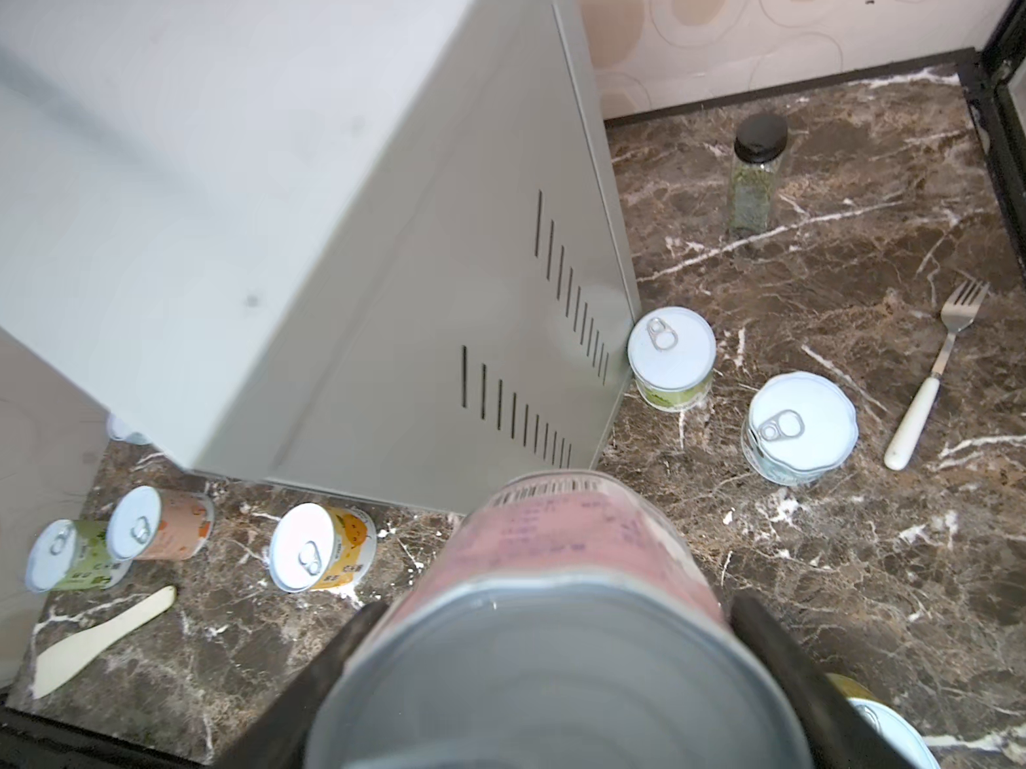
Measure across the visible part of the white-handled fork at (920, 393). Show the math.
Actual size ≈ 17.9 cm
Endpoints: (887, 466), (973, 280)
Size in the image = √((973 − 887)² + (466 − 280)²) = 205 px
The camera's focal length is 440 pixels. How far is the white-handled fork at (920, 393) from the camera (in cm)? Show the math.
Distance = focal length × actual size / size in the image = 440 × 17.9 / 205 = 38.4 cm
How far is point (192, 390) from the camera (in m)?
0.111
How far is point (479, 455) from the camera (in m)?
0.222
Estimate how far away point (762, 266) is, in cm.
45.2
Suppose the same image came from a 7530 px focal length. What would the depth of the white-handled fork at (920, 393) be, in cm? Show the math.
Distance = focal length × actual size / size in the image = 7530 × 17.9 / 205 = 657.5 cm
